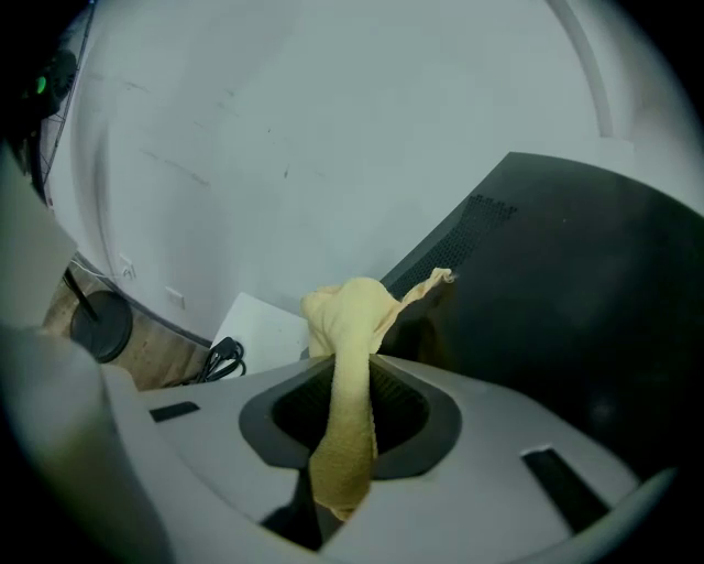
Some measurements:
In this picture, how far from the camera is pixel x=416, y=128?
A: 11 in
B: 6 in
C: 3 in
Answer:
A: 11 in
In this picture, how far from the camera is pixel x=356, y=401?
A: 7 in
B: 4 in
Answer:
B: 4 in
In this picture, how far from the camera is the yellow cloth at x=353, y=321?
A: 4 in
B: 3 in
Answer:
A: 4 in
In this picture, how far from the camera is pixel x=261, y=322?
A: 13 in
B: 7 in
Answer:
A: 13 in
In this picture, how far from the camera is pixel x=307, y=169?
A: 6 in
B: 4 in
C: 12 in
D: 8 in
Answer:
C: 12 in
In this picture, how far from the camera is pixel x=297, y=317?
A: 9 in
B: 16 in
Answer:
B: 16 in
